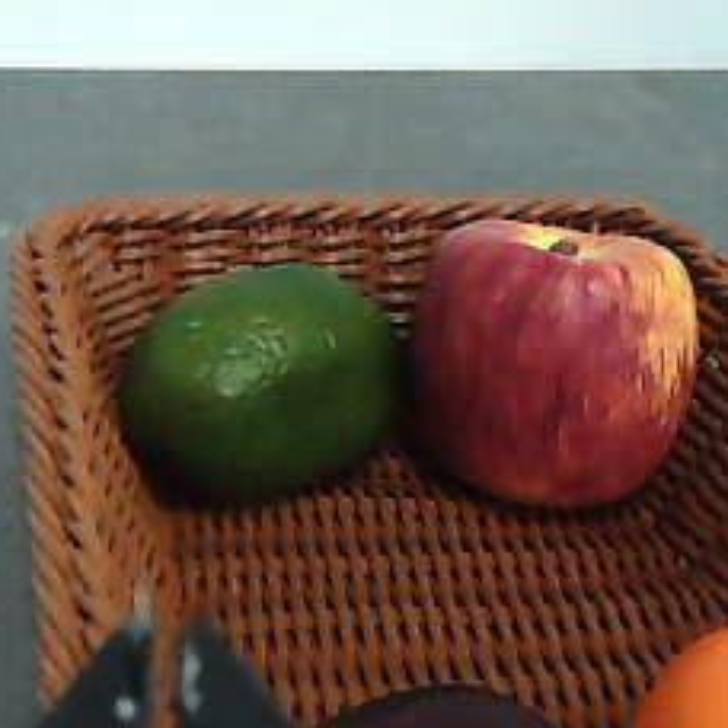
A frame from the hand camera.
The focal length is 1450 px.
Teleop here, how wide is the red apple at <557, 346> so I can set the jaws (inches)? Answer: 2.7
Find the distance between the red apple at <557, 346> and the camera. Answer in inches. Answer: 13.5
